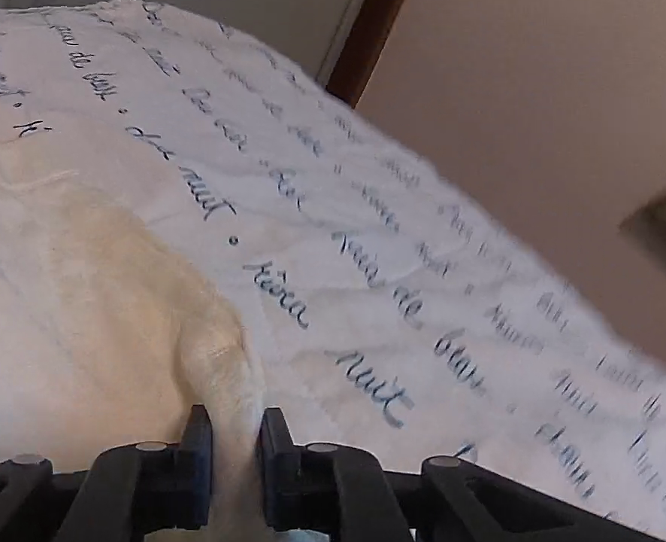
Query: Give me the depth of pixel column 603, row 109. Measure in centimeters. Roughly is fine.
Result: Looks like 104 cm.
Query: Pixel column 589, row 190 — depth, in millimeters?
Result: About 1099 mm from the camera.
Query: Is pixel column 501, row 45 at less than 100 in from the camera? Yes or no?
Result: Yes.
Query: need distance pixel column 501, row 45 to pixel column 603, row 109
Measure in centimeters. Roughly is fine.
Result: That's roughly 27 cm.
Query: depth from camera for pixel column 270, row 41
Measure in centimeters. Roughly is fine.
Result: 116 cm or so.
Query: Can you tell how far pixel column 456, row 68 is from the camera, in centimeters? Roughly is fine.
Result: About 124 cm from the camera.
